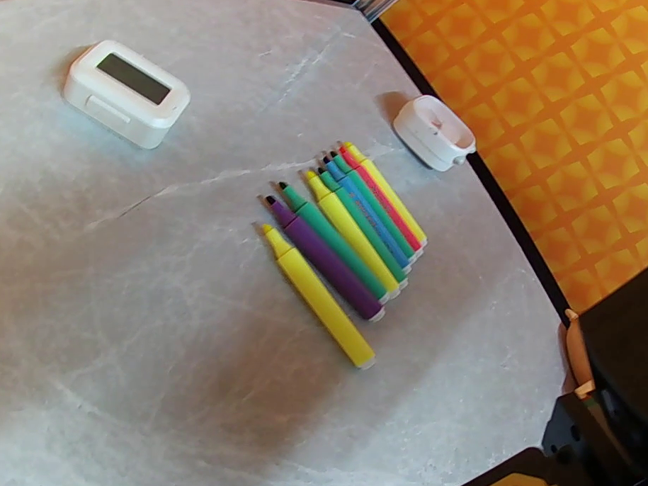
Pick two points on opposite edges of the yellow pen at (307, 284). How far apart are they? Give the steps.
Actual span ≈ 12.2 cm
Opposite edges: (263, 226), (370, 366)
Apparent span = √((370 − 263)² + (366 − 226)²) = 176 px
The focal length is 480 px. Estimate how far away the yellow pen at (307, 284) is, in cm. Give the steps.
Depth = focal length × actual span / apparent span = 480 × 12.2 / 176 = 33.3 cm
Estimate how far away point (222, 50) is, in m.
0.362
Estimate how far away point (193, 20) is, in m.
0.348
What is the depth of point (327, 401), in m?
0.307
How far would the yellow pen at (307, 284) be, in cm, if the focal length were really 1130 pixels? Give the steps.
Depth = focal length × actual span / apparent span = 1130 × 12.2 / 176 = 78.3 cm
